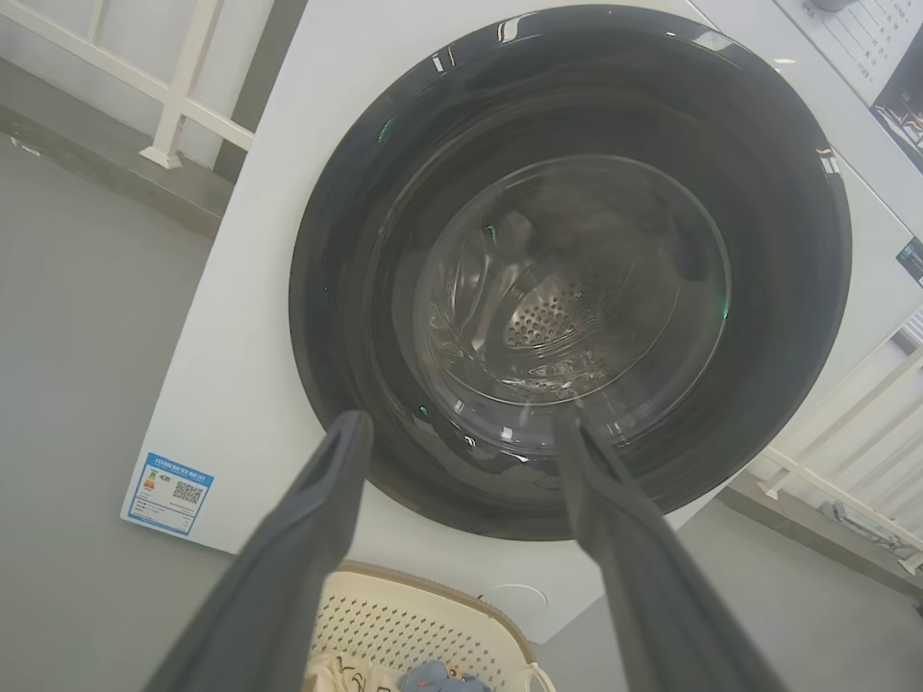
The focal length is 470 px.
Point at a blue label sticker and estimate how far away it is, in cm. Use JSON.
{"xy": [174, 486], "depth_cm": 48.5}
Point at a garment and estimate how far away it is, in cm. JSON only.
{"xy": [341, 664], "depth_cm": 49.3}
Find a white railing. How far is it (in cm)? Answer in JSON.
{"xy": [174, 97], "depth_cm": 108.5}
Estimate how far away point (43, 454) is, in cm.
53.0
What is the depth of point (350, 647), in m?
0.539
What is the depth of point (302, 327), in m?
0.374
